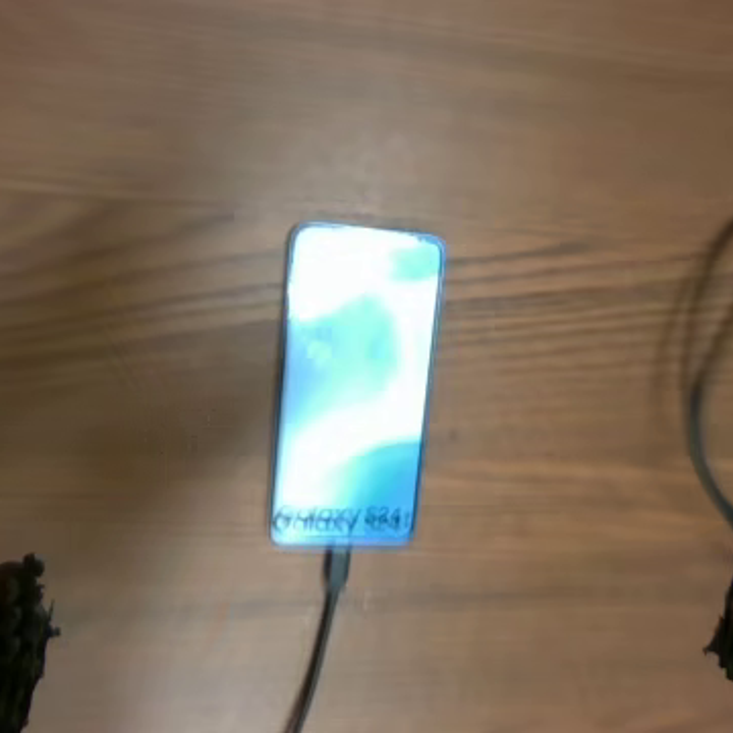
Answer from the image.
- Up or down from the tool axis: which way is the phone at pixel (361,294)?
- Down.
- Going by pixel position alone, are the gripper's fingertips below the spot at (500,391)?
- Yes.
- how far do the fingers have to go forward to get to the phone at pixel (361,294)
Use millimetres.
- Approximately 230 millimetres.
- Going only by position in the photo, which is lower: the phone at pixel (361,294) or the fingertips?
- The fingertips.
